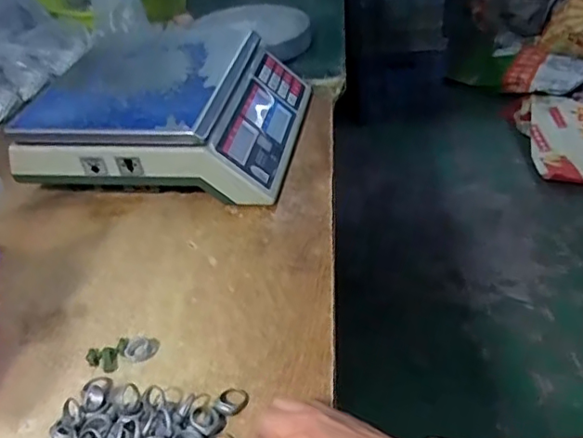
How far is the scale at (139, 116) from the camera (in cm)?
74.4
